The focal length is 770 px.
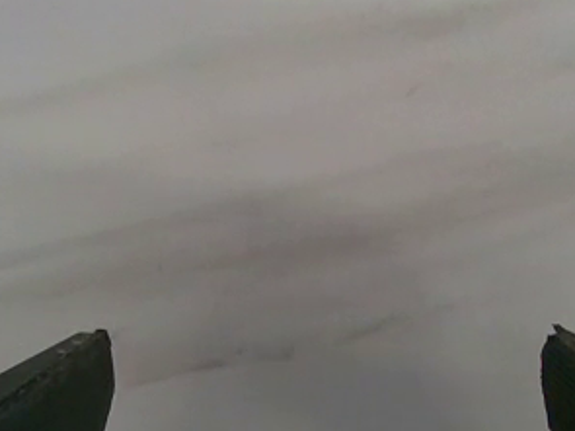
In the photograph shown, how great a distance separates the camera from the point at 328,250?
214mm

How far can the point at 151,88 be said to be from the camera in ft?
0.826

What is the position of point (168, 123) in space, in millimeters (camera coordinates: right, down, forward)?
(-37, -29, 244)

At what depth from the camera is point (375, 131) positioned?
232 mm

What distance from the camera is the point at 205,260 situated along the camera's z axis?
8.56 inches

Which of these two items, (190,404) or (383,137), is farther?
(383,137)

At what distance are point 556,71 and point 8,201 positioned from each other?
173 mm

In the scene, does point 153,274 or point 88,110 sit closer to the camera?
point 153,274

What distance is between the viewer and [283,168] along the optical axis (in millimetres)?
230

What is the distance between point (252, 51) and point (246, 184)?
5.1cm

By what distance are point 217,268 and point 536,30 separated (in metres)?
0.128

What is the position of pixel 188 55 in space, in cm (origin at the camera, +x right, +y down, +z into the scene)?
(-3.3, -5.3, 25.7)

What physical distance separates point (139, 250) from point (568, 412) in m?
0.132

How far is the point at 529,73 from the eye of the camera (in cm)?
23.6

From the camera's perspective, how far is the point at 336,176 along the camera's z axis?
0.226 metres

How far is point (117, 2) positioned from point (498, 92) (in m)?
0.135

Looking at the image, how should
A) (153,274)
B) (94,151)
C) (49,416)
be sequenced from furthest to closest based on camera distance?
1. (94,151)
2. (153,274)
3. (49,416)

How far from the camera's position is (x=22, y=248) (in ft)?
0.747

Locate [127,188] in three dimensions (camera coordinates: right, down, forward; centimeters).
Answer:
(-4.8, -0.8, 23.3)

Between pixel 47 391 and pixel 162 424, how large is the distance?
0.258ft

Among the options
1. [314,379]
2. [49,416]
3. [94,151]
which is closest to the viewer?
[49,416]

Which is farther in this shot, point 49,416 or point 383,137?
point 383,137

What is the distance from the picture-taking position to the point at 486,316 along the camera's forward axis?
7.80 inches
